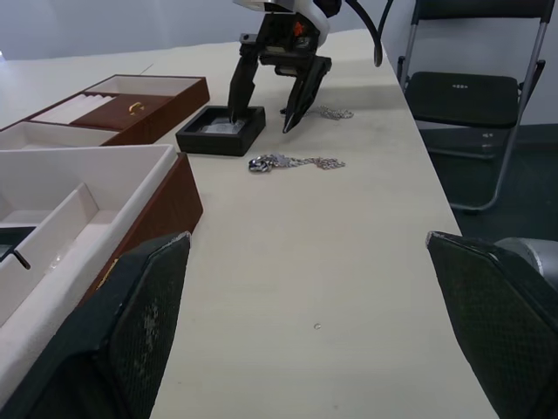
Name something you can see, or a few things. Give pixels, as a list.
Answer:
- black chair [462,88]

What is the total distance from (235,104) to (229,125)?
0.023 m

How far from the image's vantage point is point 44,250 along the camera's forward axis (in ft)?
0.694

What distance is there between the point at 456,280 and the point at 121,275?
0.253 feet

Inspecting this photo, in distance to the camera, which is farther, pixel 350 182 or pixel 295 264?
pixel 350 182

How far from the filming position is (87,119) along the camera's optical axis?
35.1 cm

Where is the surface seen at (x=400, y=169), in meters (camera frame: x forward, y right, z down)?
(0.270, 0.095, -0.030)

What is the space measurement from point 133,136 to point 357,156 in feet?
0.694

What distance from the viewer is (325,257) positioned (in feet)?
0.675

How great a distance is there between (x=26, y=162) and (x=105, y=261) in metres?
0.148

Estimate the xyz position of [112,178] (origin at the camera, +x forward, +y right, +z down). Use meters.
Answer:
(0.238, -0.116, -0.021)

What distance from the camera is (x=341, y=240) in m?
0.215

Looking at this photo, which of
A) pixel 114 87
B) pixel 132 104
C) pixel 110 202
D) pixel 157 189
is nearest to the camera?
pixel 157 189

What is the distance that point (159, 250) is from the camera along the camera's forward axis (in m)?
0.079

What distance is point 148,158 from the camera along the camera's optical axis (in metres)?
0.225

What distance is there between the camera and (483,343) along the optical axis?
2.93 inches

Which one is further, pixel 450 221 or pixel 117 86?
pixel 117 86

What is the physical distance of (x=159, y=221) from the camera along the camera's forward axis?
19.5 centimetres
